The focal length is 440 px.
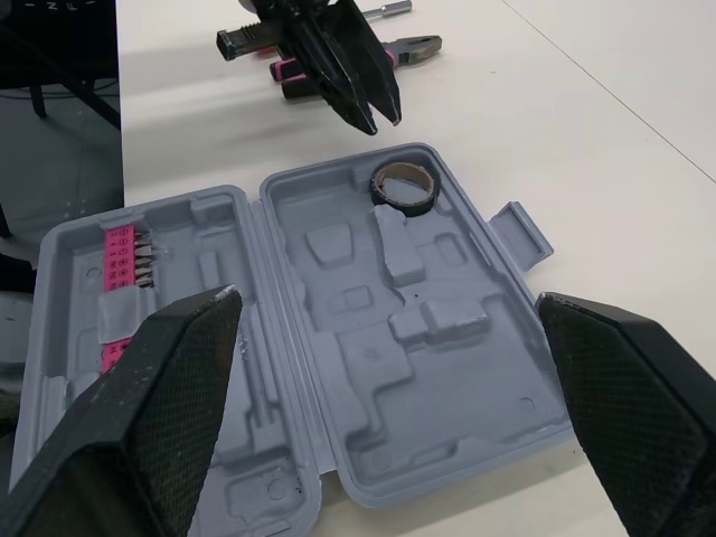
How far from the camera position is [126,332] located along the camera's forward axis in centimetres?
21.5

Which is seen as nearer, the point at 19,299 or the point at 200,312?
the point at 200,312

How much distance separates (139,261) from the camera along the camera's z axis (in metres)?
0.24

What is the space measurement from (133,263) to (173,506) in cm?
20.5

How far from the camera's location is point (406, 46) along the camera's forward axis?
0.37m

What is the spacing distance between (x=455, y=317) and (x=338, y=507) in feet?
0.34

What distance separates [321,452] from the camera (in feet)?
0.59

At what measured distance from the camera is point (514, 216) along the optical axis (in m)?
0.24

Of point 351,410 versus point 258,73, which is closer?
point 351,410

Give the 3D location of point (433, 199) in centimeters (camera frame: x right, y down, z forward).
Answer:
(4.7, -4.5, 27.1)

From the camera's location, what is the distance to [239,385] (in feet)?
0.66

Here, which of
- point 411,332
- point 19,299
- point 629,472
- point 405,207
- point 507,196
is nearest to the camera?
point 629,472

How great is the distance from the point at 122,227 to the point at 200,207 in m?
0.05

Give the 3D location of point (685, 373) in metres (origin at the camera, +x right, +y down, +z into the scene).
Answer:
(0.048, 0.015, 0.063)

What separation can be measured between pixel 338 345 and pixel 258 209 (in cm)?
10.0

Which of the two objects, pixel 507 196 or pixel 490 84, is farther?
pixel 490 84

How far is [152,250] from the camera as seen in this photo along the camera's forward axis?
10.25 inches

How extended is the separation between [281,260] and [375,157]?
0.10 metres

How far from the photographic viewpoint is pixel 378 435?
0.20 meters

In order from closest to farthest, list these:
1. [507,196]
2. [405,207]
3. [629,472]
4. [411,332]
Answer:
[629,472], [411,332], [405,207], [507,196]

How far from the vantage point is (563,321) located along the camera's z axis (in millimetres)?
90

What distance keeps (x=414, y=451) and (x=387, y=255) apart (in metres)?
0.10

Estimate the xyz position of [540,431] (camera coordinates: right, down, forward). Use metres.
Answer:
(0.078, 0.068, 0.185)
